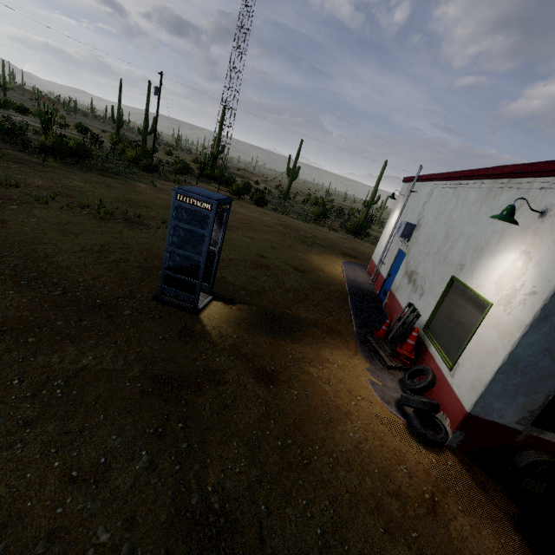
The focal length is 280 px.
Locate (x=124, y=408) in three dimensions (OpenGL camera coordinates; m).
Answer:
(-2.16, -1.84, -3.92)

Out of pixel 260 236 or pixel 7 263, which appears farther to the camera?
pixel 260 236

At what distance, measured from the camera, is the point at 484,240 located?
5906 millimetres

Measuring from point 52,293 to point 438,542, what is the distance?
766cm

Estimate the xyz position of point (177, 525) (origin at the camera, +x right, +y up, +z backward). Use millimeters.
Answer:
(-1050, -2595, -2908)

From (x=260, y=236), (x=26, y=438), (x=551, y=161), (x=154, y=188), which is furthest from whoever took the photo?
(x=154, y=188)

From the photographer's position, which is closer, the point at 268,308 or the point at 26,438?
the point at 26,438

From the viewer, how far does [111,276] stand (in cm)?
708

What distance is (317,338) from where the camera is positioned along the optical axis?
709cm

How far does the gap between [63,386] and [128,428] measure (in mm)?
1211

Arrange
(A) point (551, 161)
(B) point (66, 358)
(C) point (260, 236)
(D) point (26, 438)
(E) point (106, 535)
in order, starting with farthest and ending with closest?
1. (C) point (260, 236)
2. (A) point (551, 161)
3. (B) point (66, 358)
4. (D) point (26, 438)
5. (E) point (106, 535)

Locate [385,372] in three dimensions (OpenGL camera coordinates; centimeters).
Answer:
(259, -228, -665)

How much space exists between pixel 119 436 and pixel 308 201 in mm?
68818

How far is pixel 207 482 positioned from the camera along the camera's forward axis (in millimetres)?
3365

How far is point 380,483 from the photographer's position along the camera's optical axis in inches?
156

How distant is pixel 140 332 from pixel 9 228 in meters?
6.04

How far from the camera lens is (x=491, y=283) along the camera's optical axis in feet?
17.3

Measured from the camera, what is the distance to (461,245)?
6.70 m

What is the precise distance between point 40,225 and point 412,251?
12186mm

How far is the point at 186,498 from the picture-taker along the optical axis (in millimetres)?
3154

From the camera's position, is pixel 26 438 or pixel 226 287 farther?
pixel 226 287

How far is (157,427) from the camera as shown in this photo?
3.80 m

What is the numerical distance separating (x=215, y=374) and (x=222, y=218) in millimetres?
3547
